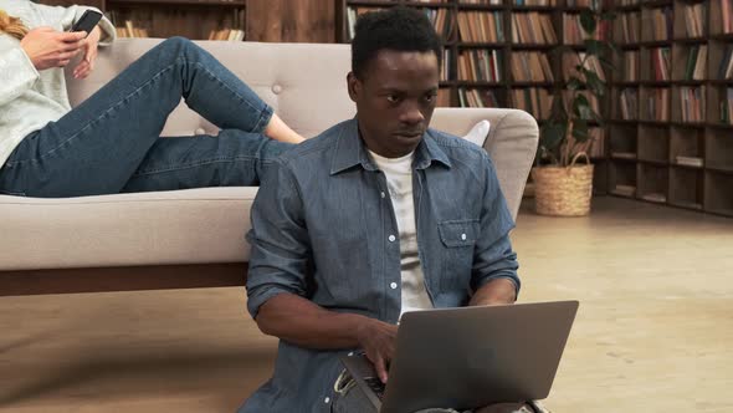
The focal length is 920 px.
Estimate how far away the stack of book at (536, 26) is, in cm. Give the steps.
Edges: (511, 28), (553, 28)
True size ≈ 30.9 cm
Size in the image = 553 - 511 = 42 px
Depth = focal length × true size / size in the image = 920 × 30.9 / 42 = 676.9 cm
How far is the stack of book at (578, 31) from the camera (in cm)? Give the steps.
Edges: (562, 28), (606, 28)
True size ≈ 32.7 cm
Size in the image = 606 - 562 = 44 px
Depth = focal length × true size / size in the image = 920 × 32.7 / 44 = 683.7 cm
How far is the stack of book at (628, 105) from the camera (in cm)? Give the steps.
Edges: (627, 87), (629, 119)
True size ≈ 23.4 cm
Size in the image = √((629 - 627)² + (119 - 87)²) = 32 px
Depth = focal length × true size / size in the image = 920 × 23.4 / 32 = 672.8 cm
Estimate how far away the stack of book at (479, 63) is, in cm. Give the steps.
Edges: (457, 65), (501, 65)
True size ≈ 31.4 cm
Size in the image = 501 - 457 = 44 px
Depth = focal length × true size / size in the image = 920 × 31.4 / 44 = 656.5 cm
